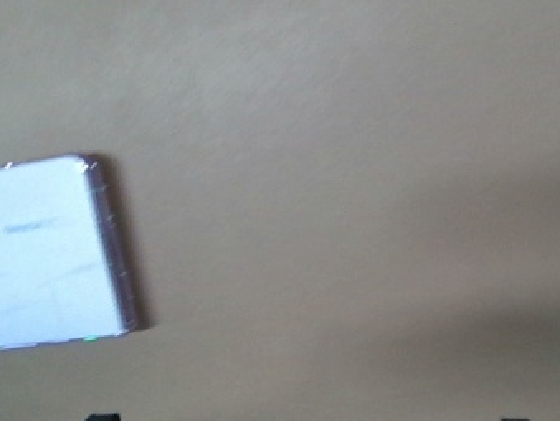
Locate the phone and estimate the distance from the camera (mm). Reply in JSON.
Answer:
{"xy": [40, 251], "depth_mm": 309}

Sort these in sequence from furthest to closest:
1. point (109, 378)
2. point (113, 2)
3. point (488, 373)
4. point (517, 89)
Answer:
point (109, 378)
point (113, 2)
point (488, 373)
point (517, 89)

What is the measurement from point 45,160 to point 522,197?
21.2 cm

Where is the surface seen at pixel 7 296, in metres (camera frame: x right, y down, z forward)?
(-0.127, 0.040, 0.319)

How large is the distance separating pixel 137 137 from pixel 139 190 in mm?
25

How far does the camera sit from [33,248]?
0.310 metres

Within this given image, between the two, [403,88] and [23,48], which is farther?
[23,48]

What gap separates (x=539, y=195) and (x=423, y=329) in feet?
0.256

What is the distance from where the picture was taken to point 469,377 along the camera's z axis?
11.02 inches

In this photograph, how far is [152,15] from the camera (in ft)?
0.965

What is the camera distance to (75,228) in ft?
0.990

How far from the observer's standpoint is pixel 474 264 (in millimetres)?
271

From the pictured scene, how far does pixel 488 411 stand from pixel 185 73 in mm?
205

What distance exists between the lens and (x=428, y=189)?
0.271 meters

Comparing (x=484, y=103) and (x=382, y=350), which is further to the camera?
(x=382, y=350)

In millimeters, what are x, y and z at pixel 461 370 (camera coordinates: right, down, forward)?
(82, 72, 280)

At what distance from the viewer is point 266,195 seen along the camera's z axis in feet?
0.961

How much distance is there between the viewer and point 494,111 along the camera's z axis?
0.258 metres
